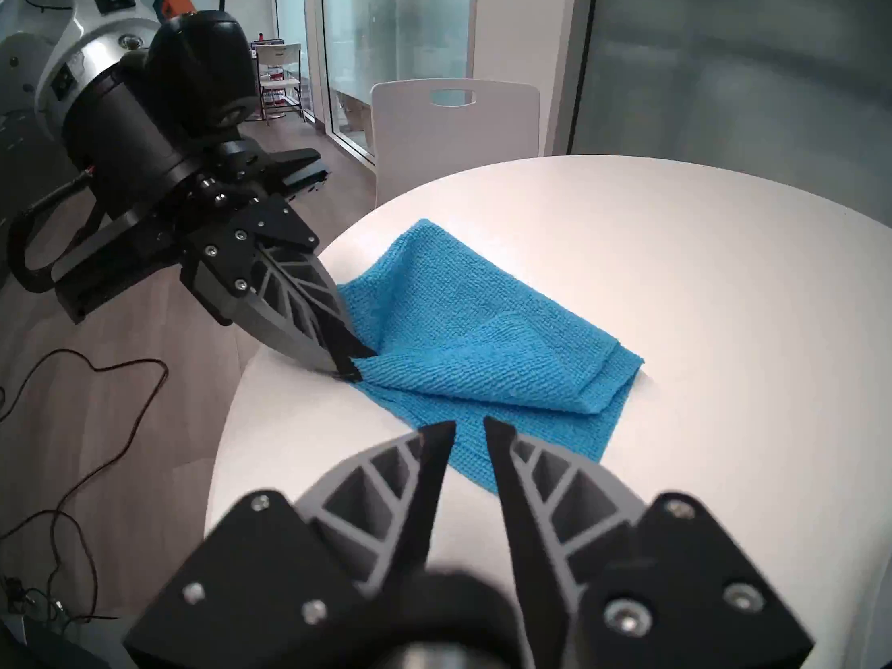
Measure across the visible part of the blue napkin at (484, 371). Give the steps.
Actual size ≈ 15.4 cm
Endpoints: (345, 283), (604, 448)
Apparent size = √((604 − 345)² + (448 − 283)²) = 307 px
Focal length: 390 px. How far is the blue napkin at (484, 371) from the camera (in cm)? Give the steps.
Depth = focal length × actual size ÷ apparent size = 390 × 15.4 ÷ 307 = 19.6 cm
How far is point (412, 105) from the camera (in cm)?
86.4
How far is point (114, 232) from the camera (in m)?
0.127
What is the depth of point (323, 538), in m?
0.070
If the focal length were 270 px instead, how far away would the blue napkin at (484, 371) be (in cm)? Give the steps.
Depth = focal length × actual size ÷ apparent size = 270 × 15.4 ÷ 307 = 13.5 cm
